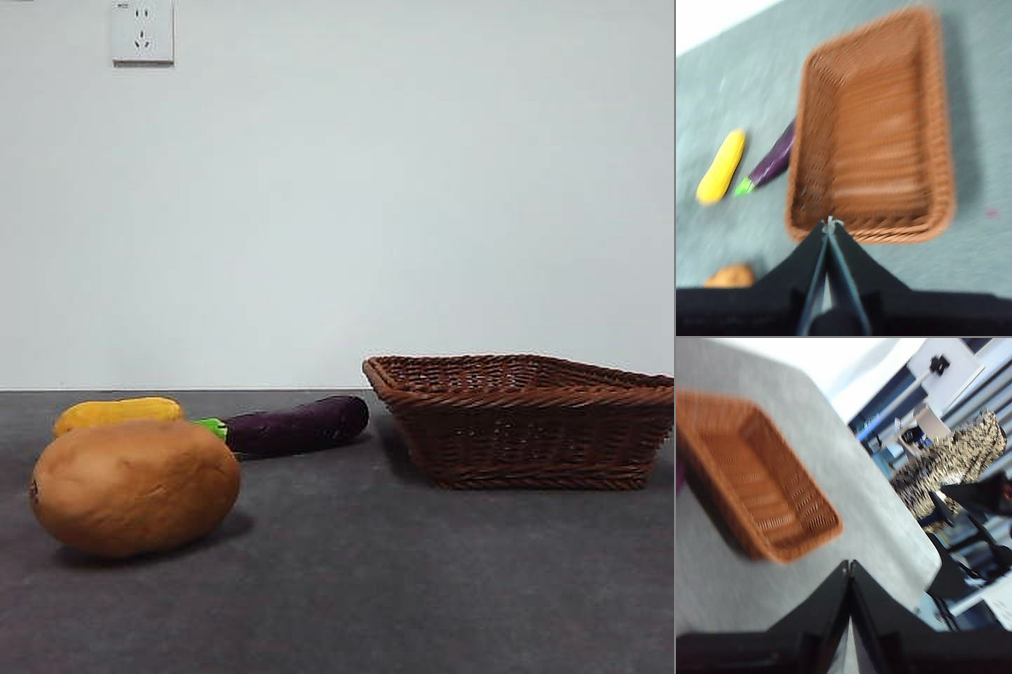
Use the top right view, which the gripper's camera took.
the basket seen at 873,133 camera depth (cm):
42
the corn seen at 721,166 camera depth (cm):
54
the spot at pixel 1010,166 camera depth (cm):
34
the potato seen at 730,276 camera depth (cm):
42
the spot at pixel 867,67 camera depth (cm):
44
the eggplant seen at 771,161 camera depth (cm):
48
